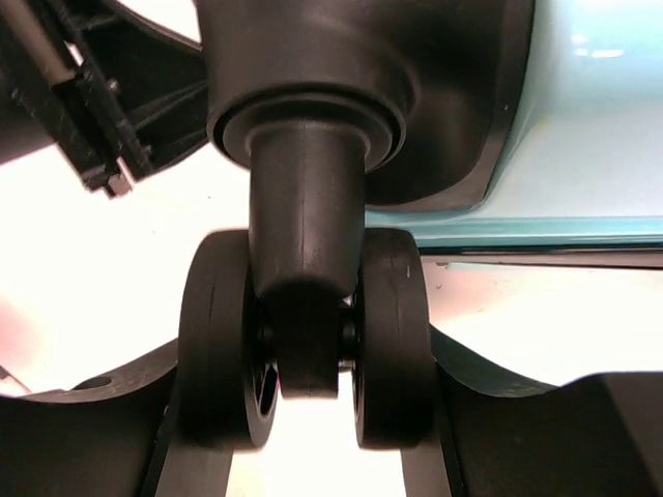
A ruler laid along the wheel seen at (394, 342) would read about 5 cm.
The camera sees the wheel seen at (394, 342) at a depth of 8 cm.
